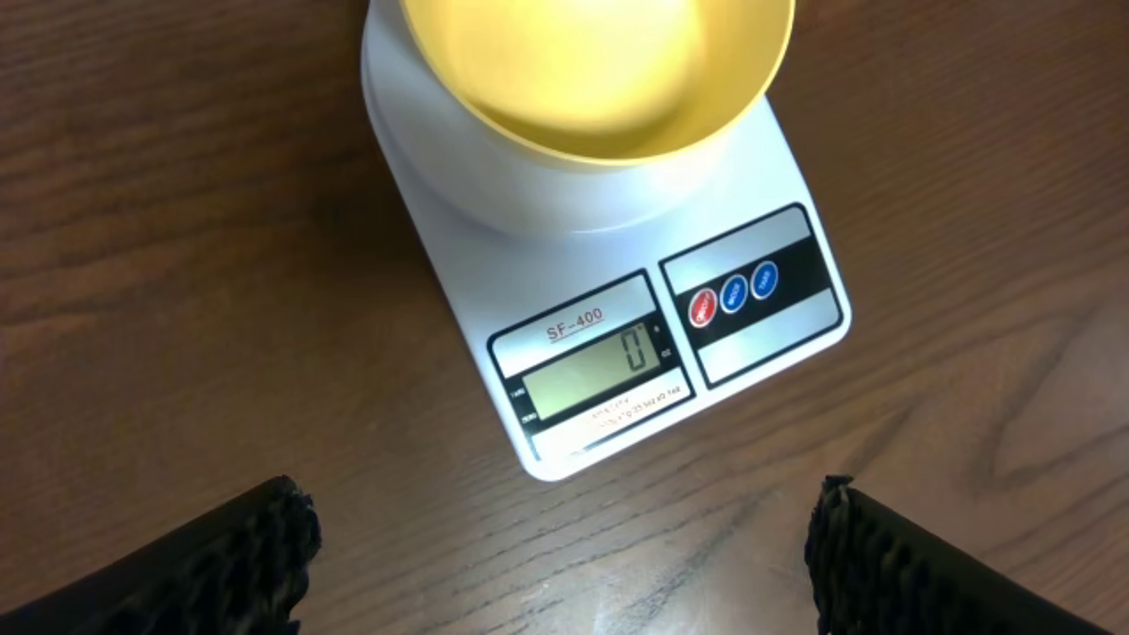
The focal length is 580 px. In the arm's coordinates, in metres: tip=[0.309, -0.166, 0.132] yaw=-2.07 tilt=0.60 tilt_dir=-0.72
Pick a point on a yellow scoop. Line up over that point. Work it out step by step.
Yellow scoop: pixel (609, 80)
Where the gripper would land: (518, 446)
Error right in the picture ≈ 0.029 m
Error up in the picture ≈ 0.133 m
Picture right, in the arm's axes = (cos(yaw), sin(yaw)) = (cos(-2.07), sin(-2.07)) = (-0.479, -0.878)
Picture up, in the arm's axes = (-sin(yaw), cos(yaw)) = (0.878, -0.479)
Move = error right × picture right + error up × picture up = 0.029 × (-0.479, -0.878) + 0.133 × (0.878, -0.479) = (0.103, -0.089) m
Goal = tip + move = (0.309, -0.166) + (0.103, -0.089) = (0.412, -0.255) m
Distance to move = √(0.103² + (-0.089)²) = 0.136 m
Lined up to begin with (within 0.02 m)? 0.136 ≥ 0.02, so no
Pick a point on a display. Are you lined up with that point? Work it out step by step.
Display: pixel (618, 358)
Where the gripper would land: (518, 446)
Error right in the picture ≈ 0.038 m
Error up in the picture ≈ 0.033 m
Picture right, in the arm's axes = (cos(yaw), sin(yaw)) = (cos(-2.07), sin(-2.07)) = (-0.479, -0.878)
Picture up, in the arm's axes = (-sin(yaw), cos(yaw)) = (0.878, -0.479)
Move = error right × picture right + error up × picture up = 0.038 × (-0.479, -0.878) + 0.033 × (0.878, -0.479) = (0.011, -0.049) m
Goal = tip + move = (0.309, -0.166) + (0.011, -0.049) = (0.320, -0.215) m
Distance to move = √(0.011² + (-0.049)²) = 0.050 m
Lined up (within 0.02 m)? 0.050 ≥ 0.02, so no
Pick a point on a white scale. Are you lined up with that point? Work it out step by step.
White scale: pixel (628, 320)
Where the gripper would land: (518, 446)
Error right in the picture ≈ 0.042 m
Error up in the picture ≈ 0.048 m
Picture right, in the arm's axes = (cos(yaw), sin(yaw)) = (cos(-2.07), sin(-2.07)) = (-0.479, -0.878)
Picture up, in the arm's axes = (-sin(yaw), cos(yaw)) = (0.878, -0.479)
Move = error right × picture right + error up × picture up = 0.042 × (-0.479, -0.878) + 0.048 × (0.878, -0.479) = (0.022, -0.060) m
Goal = tip + move = (0.309, -0.166) + (0.022, -0.060) = (0.331, -0.226) m
Distance to move = √(0.022² + (-0.060)²) = 0.064 m
Lined up (within 0.02 m)? 0.064 ≥ 0.02, so no
